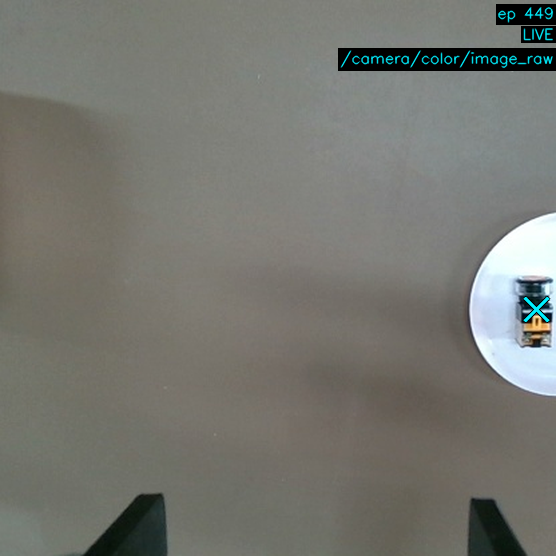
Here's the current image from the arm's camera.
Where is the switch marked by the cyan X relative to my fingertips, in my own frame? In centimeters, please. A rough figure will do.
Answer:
18 centimetres right / 3 centimetres up / 33 centimetres forward
